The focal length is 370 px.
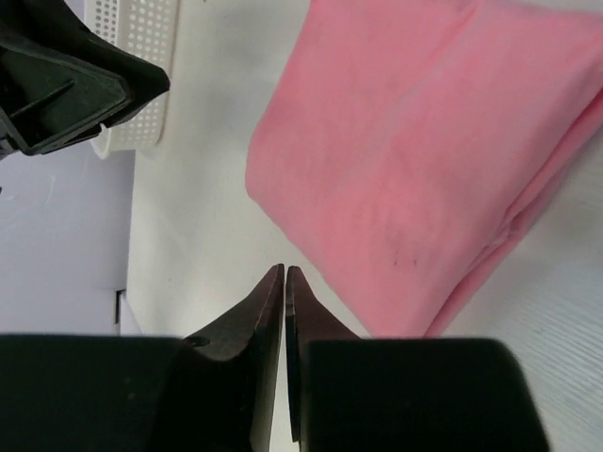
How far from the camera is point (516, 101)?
0.179m

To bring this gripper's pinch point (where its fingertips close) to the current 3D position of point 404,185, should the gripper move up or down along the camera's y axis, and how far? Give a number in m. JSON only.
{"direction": "up", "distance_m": 0.045}

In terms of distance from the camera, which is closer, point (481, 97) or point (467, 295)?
point (481, 97)

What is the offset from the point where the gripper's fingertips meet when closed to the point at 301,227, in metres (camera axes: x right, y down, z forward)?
(0.006, -0.020, 0.164)

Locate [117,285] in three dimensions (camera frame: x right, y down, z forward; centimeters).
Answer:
(-46.1, 13.5, 91.6)

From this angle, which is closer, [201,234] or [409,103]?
[409,103]

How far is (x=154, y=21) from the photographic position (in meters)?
0.523

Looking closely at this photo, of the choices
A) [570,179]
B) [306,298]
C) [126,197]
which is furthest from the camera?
[126,197]

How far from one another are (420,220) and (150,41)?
0.505 metres

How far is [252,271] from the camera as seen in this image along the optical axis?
1.369 feet

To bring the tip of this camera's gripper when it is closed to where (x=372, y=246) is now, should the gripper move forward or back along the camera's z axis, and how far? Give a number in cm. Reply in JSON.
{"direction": "forward", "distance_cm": 9.9}

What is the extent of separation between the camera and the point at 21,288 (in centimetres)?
78.6

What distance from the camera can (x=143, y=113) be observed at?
0.572m

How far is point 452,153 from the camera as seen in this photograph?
0.201 meters

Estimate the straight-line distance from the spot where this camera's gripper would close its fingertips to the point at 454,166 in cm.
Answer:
11.6

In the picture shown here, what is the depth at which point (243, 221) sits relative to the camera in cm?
42.7

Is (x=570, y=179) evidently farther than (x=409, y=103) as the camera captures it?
No

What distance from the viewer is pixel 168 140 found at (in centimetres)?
60.4

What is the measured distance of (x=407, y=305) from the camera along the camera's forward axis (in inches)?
8.97

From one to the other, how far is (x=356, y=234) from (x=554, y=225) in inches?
4.58

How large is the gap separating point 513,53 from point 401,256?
0.123 metres

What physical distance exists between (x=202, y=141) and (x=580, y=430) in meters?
0.476

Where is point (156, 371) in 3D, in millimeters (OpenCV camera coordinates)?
(-13, 12, 32)

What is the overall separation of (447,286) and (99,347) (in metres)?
0.203

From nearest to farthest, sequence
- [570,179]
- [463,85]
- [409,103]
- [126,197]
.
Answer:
1. [570,179]
2. [463,85]
3. [409,103]
4. [126,197]

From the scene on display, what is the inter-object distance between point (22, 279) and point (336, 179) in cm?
81.4

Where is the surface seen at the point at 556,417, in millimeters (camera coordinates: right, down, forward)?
(132, 97, 190)
